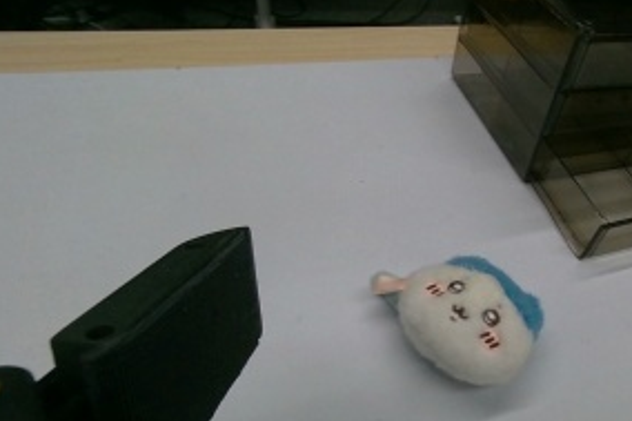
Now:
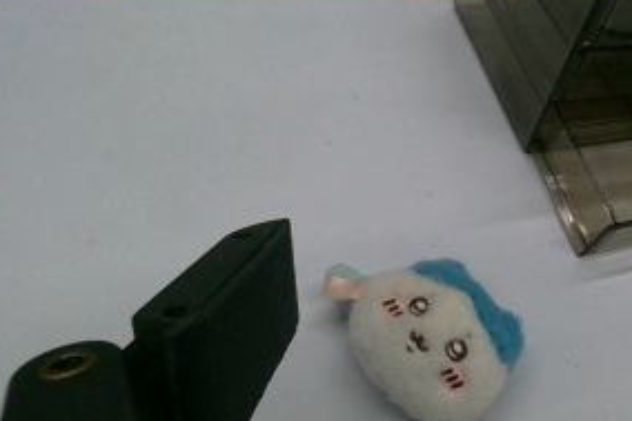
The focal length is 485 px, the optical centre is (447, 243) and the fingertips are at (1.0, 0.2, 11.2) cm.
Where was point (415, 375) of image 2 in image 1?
[459, 338]
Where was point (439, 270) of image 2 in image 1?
[469, 261]
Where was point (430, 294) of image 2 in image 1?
[465, 277]
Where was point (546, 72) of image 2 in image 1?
[536, 114]
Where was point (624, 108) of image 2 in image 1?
[602, 144]
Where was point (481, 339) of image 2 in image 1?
[510, 309]
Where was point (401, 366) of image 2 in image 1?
[447, 332]
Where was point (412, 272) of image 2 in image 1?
[448, 264]
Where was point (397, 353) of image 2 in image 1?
[443, 322]
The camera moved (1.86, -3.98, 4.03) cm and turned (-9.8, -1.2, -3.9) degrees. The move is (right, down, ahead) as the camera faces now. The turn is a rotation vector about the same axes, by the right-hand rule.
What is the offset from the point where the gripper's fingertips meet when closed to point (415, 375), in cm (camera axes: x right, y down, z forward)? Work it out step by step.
In image 1: (459, 338)
Lens distortion: small
Corrected for the turn = (459, 338) rotated by (9.8, 1.2, 3.9) degrees = (465, 255)
Parallax in y = 255 - 375 = -120 px
Pixels from centre = 255 - 243 = 12 px
Depth = (focal length · move down - pixels from centre · move ahead) / parallax = (485 · (-3.98) - 12 · 4.03) / (-120) = (-1930.3 - 48.36) / (-120) = -1978.66 / (-120) = 16.5 cm
Right of the camera = (x - centre x) · depth / focal length = (415 - 447) · 16.5 / 485 = -1.1 cm
Down from the camera = (y - centre y) · depth / focal length = (375 - 243) · 16.5 / 485 = 4.5 cm
From the fingertips = (right, down, depth) - fingertips = (-1.1, 4.5, 16.5) - (1.0, 0.2, 11.2) = (-2.1, 4.3, 5.3) cm
Between the fingers? no
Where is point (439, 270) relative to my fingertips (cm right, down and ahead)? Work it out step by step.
In image 1: (469, 261)
Lens distortion: small
Corrected for the turn = (469, 261) rotated by (9.8, 1.2, 3.9) degrees = (481, 180)
Parallax in y = 180 - 270 = -90 px
Pixels from centre = 180 - 243 = -63 px
Depth = (focal length · move down - pixels from centre · move ahead) / parallax = (485 · (-3.98) - (-63) · 4.03) / (-90) = (-1930.3 - (-253.89)) / (-90) = -1676.41 / (-90) = 18.6 cm
Right of the camera = (x - centre x) · depth / focal length = (439 - 447) · 18.6 / 485 = -0.3 cm
Down from the camera = (y - centre y) · depth / focal length = (270 - 243) · 18.6 / 485 = 1.0 cm
From the fingertips = (right, down, depth) - fingertips = (-0.3, 1.0, 18.6) - (1.0, 0.2, 11.2) = (-1.3, 0.8, 7.4) cm
Between the fingers? no
